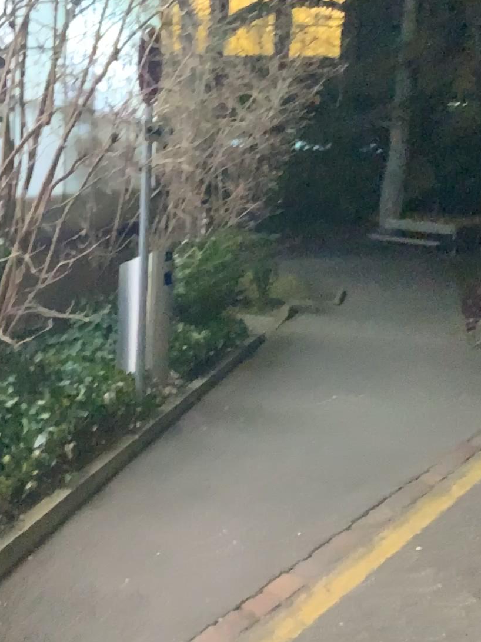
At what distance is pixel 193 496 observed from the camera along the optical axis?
4.58 meters

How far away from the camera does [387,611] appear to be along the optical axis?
3536 mm

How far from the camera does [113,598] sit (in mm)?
3474

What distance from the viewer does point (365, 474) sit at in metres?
5.02

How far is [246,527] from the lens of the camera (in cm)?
426
